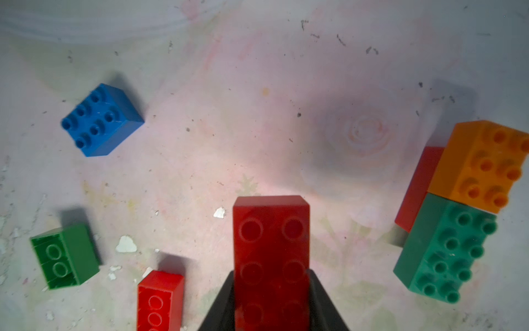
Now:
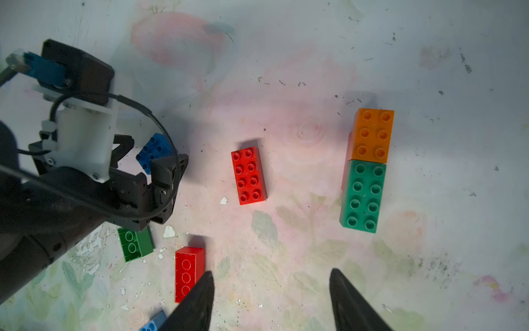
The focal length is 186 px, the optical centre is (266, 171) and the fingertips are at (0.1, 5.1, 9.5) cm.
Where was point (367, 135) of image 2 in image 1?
[488, 168]
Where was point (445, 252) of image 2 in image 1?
[495, 310]
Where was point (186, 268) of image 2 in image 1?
[155, 307]
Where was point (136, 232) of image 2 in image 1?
[67, 247]
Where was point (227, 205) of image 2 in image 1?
[224, 219]
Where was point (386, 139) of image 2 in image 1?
[513, 181]
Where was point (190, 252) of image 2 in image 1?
[163, 287]
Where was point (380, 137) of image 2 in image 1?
[507, 175]
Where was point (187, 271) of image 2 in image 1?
[157, 310]
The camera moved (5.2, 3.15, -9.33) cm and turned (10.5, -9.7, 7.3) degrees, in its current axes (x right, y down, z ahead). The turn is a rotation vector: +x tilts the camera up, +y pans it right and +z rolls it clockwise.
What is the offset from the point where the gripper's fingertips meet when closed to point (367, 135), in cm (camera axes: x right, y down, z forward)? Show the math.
Match in image 1: (488, 168)
Lens distortion: small
Corrected for the turn = (488, 168) rotated by (-10.5, 9.7, -7.3) degrees = (584, 168)
Disparity in x = 584 - 367 = 217 px
Pixels from centre = 584 - 266 = 318 px
Depth = (focal length × move right - pixels from centre × move ahead) / disparity = (186 × 5.2 - 318 × (-9.33)) / 217 = (967.2 - (-2966.94)) / 217 = 3934.14 / 217 = 18.1 cm
Right of the camera ≈ 9.7 cm
Down from the camera ≈ -3.3 cm
From the fingertips = (right, down, depth) - fingertips = (9.7, -3.3, 18.1) - (0.1, 5.1, 9.5) = (9.6, -8.4, 8.6) cm
Would closing now pinch that exact spot? no
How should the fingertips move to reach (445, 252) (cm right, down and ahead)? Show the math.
Match in image 1: (495, 310)
Lens distortion: small
Corrected for the turn = (495, 310) rotated by (-10.5, 9.7, -7.3) degrees = (695, 384)
Disparity in x = 695 - 445 = 250 px
Pixels from centre = 695 - 266 = 429 px
Depth = (focal length × move right - pixels from centre × move ahead) / disparity = (186 × 5.2 - 429 × (-9.33)) / 250 = (967.2 - (-4002.57)) / 250 = 4969.77 / 250 = 19.9 cm
Right of the camera ≈ 19.1 cm
Down from the camera ≈ 8.1 cm
From the fingertips = (right, down, depth) - fingertips = (19.1, 8.1, 19.9) - (0.1, 5.1, 9.5) = (19.0, 3.0, 10.4) cm
Would closing now pinch that exact spot? no
